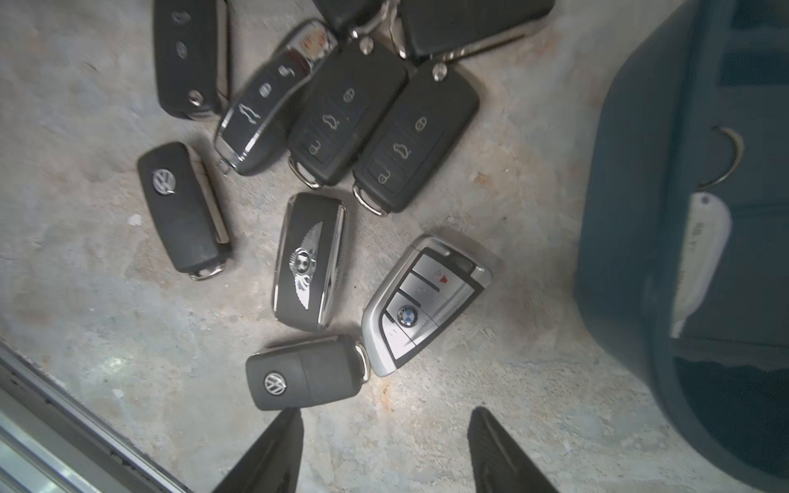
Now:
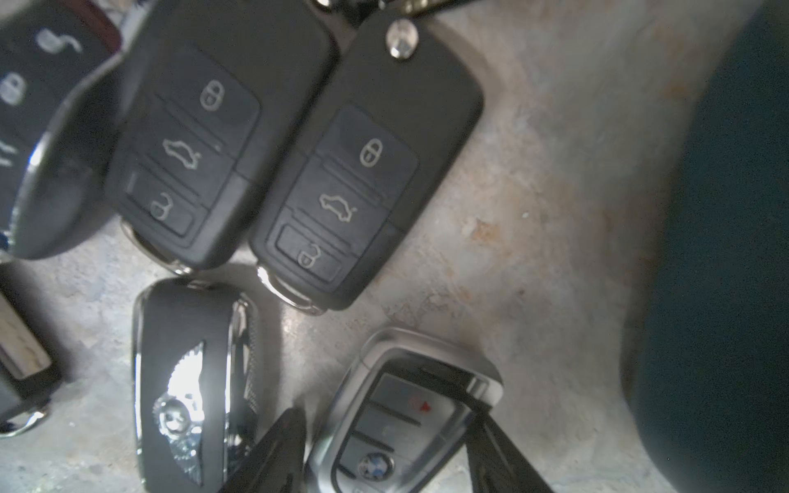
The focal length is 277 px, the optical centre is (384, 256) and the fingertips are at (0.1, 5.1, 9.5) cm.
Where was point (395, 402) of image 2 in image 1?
[426, 274]
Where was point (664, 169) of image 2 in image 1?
[591, 145]
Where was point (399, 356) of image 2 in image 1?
[432, 245]
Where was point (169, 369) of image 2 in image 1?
[303, 235]
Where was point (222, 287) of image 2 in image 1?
[333, 198]
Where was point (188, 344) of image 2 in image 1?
[314, 222]
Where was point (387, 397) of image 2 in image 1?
[422, 270]
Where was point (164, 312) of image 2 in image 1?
[304, 204]
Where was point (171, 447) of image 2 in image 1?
[296, 283]
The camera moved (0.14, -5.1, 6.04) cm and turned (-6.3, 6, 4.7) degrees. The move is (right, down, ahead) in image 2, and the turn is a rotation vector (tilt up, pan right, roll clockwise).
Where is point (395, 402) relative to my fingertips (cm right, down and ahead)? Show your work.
In image 1: (426, 274)
Lens distortion: small
Without the rotation = (426, 274) rotated by (6.3, -6, -4.7) degrees = (397, 241)
Parallax in y = 241 − 402 = -161 px
Pixels from centre = 241 − 256 = -15 px
Depth = (focal length × move down − pixels from centre × move ahead) / parallax = (277 × (-5.1) − (-15) × 6.04) / (-161) = (-1412.7 − (-90.6)) / (-161) = -1322.1 / (-161) = 8.2 cm
Right of the camera ≈ 0.3 cm
Down from the camera ≈ 4.0 cm
From the fingertips = (right, down, depth) − fingertips = (0.3, 4.0, 8.2) − (0.1, 5.1, 9.5) = (0.2, -1.1, -1.3) cm
Between the fingers? maybe
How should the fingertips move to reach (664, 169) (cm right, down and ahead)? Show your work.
In image 1: (591, 145)
Lens distortion: small
Without the rotation = (591, 145) rotated by (6.3, -6, -4.7) degrees = (548, 102)
Parallax in x = 548 − 664 = -116 px
Pixels from centre = 548 − 384 = 164 px
Depth = (focal length × move right − pixels from centre × move ahead) / parallax = (277 × 0.14 − 164 × 6.04) / (-116) = (38.78 − 990.56) / (-116) = -951.78 / (-116) = 8.2 cm
Right of the camera ≈ 8.3 cm
Down from the camera ≈ -2.4 cm
From the fingertips = (right, down, depth) − fingertips = (8.3, -2.4, 8.2) − (0.1, 5.1, 9.5) = (8.2, -7.5, -1.3) cm
Between the fingers? no
